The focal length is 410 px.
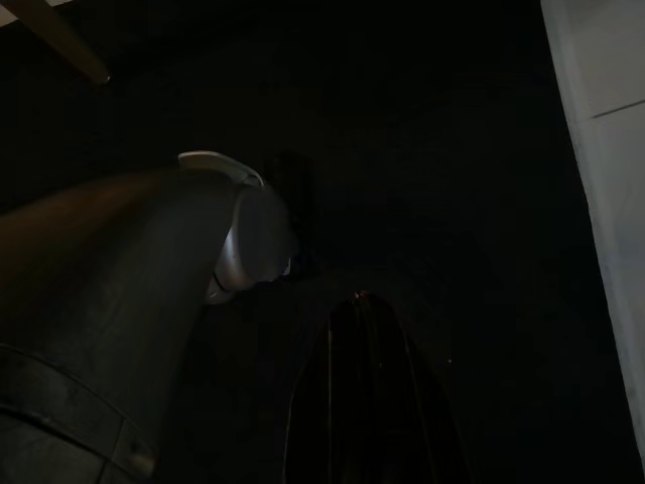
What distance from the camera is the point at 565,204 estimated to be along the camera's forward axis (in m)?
0.564

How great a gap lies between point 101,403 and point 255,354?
1.707 feet

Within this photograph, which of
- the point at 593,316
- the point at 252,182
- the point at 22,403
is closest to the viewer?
the point at 22,403

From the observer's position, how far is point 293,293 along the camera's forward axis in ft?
1.928

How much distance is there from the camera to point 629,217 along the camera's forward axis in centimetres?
55.9

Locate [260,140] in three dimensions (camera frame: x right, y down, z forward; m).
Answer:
(-0.089, -0.137, 0.589)

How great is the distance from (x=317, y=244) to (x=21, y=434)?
52.0cm

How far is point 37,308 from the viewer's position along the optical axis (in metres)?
0.087

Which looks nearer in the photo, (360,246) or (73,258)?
(73,258)

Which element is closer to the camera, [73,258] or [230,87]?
[73,258]

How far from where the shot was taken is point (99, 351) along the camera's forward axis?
0.093m

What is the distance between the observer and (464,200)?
22.39 inches

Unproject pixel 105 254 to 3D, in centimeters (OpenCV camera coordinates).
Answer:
(-5.2, 0.5, 9.8)

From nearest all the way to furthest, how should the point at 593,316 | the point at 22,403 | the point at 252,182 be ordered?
the point at 22,403, the point at 252,182, the point at 593,316

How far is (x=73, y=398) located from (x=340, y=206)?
51.3 centimetres

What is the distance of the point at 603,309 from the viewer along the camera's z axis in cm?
55.7

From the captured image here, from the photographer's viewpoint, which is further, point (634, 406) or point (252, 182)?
point (634, 406)

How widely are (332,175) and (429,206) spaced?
0.475ft

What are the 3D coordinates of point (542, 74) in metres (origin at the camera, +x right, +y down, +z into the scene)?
(0.300, -0.219, 0.552)

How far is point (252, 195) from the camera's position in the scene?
10.48 inches

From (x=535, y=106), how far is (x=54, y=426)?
2.044ft

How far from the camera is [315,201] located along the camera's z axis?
586 millimetres

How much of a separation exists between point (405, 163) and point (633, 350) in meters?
0.399
